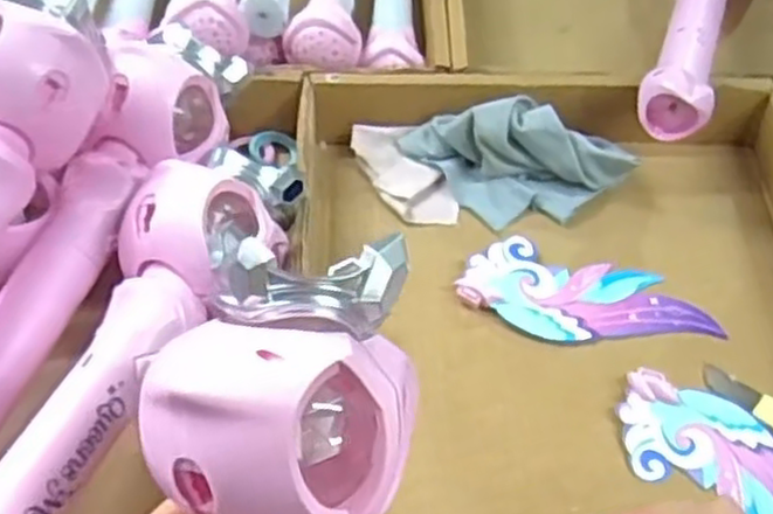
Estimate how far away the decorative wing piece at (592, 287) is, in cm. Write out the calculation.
Endpoints: (467, 267), (726, 338)
Actual span ≈ 17.6 cm
Span in the image = √((726 − 467)² + (338 − 267)²) = 269 px
Focal length ≈ 850 px
Depth = focal length × actual span ÷ span in the image = 850 × 17.6 ÷ 269 = 55.6 cm
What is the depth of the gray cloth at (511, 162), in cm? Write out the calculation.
Endpoints: (372, 187), (633, 154)
Actual span ≈ 18.4 cm
Span in the image = √((633 − 372)² + (187 − 154)²) = 263 px
Depth = focal length × actual span ÷ span in the image = 850 × 18.4 ÷ 263 = 59.5 cm
